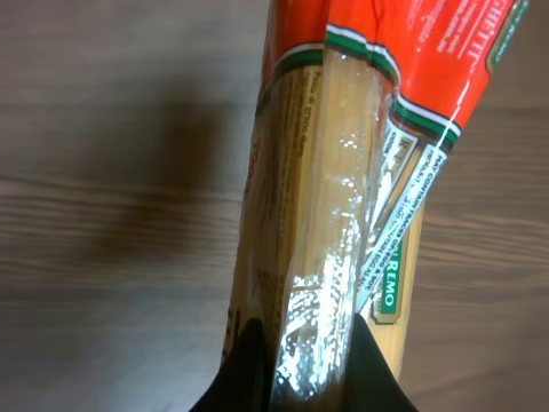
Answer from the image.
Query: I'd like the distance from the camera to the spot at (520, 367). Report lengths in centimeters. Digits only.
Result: 40.5
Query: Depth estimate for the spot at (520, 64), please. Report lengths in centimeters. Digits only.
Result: 36.0
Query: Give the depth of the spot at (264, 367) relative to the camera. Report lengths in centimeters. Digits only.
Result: 6.8
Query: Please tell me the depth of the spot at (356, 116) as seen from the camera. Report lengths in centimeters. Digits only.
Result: 7.1
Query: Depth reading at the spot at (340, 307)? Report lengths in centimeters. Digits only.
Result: 6.6
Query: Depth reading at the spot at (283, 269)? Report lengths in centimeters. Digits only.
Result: 6.8
